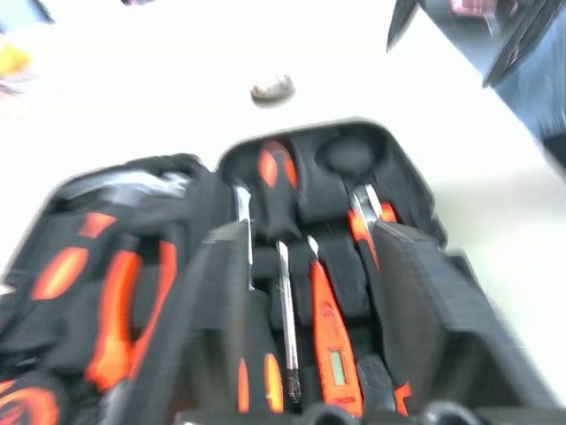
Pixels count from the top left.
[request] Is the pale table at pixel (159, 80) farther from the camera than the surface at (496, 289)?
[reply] Yes
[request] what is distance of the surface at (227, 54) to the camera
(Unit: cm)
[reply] Approximately 41.8cm
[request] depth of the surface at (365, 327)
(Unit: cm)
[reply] Approximately 18.8cm
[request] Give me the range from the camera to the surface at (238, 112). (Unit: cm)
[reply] Approximately 33.6cm
